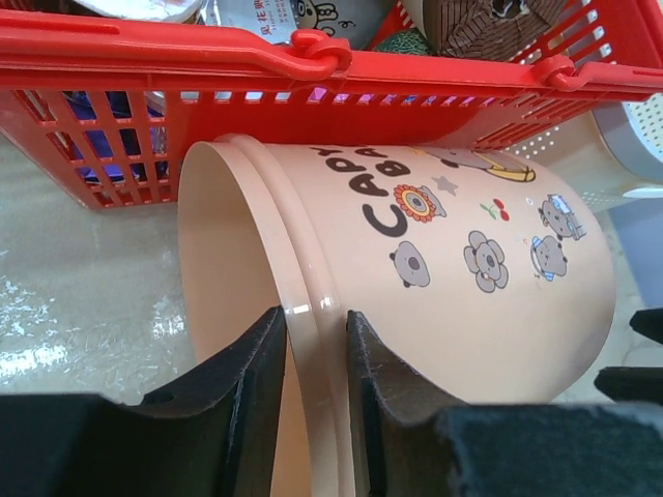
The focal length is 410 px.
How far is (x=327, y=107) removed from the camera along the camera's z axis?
0.225 meters

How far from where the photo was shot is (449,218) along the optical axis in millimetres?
195

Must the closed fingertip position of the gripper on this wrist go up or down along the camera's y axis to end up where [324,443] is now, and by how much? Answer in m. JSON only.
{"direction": "down", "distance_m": 0.041}

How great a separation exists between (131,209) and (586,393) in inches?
21.85

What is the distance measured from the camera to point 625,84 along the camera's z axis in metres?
0.258

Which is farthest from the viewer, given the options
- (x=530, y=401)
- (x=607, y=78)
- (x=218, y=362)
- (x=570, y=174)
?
(x=570, y=174)

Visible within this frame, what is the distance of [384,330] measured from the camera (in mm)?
154

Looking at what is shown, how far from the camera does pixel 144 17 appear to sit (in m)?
0.228

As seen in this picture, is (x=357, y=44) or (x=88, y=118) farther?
(x=357, y=44)

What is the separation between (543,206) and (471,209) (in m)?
0.062

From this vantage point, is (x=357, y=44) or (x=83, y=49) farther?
(x=357, y=44)

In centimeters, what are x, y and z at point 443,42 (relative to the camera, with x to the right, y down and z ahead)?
(8.4, -16.6, 31.8)

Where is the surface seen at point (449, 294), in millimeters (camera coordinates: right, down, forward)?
(48, 19, 175)

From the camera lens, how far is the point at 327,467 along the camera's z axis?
13.8 cm

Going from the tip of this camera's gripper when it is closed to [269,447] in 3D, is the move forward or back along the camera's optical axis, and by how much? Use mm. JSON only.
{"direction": "back", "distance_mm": 41}

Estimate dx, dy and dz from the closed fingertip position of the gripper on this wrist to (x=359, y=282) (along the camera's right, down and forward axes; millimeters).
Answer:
(16, -13, 6)

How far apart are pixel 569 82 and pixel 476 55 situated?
127 millimetres

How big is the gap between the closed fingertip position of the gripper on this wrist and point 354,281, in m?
0.020

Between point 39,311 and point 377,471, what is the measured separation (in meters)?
0.336

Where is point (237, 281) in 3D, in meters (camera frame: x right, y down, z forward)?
(-0.068, 0.020, 0.272)

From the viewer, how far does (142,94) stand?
177mm

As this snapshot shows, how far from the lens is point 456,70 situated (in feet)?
0.654

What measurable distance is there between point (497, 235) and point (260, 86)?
0.134 meters

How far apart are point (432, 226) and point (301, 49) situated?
0.094m

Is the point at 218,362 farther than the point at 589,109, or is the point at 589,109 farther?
the point at 589,109

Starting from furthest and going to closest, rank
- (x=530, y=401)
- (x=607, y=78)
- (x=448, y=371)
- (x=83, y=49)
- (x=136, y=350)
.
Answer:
(x=136, y=350) > (x=607, y=78) > (x=530, y=401) > (x=448, y=371) > (x=83, y=49)

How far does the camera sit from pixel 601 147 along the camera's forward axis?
1.174ft
